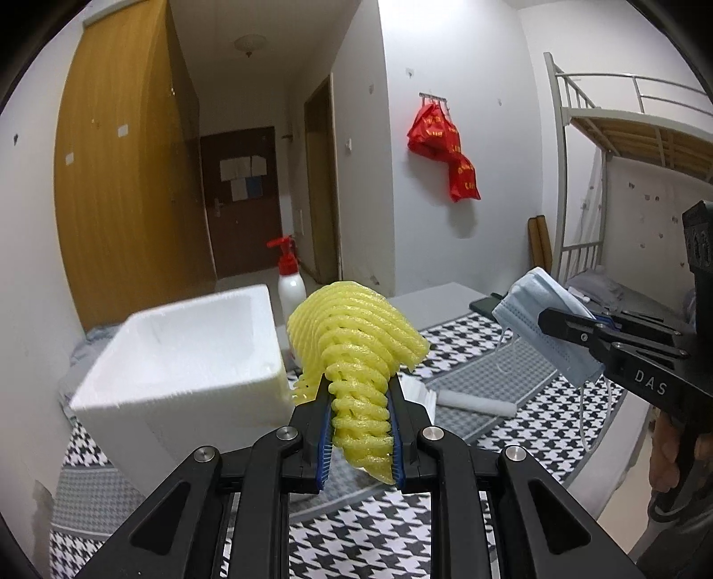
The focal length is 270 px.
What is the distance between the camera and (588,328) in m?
0.13

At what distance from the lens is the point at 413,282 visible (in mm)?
1600

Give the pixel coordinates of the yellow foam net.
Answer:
[356, 339]

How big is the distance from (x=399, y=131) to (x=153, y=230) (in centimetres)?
139.6

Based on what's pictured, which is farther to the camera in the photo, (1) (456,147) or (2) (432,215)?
(2) (432,215)

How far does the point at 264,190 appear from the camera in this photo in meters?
3.35

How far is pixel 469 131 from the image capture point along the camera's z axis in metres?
1.37

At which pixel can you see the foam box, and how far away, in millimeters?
(187,352), 276 millimeters

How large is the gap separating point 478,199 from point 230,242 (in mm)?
3174

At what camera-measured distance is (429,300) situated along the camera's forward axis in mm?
634

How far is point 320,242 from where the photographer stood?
9.361ft

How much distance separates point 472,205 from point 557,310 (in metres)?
1.70

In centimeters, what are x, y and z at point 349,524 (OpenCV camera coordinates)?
(-0.9, 19.5, 19.3)

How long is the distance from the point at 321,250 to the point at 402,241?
5.179 feet

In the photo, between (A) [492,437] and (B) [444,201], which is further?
(B) [444,201]

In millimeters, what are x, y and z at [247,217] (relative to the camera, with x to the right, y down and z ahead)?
(-1522, -1269, 3391)

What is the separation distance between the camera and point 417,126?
1.17 meters

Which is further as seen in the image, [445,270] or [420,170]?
[445,270]

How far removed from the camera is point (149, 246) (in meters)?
1.03
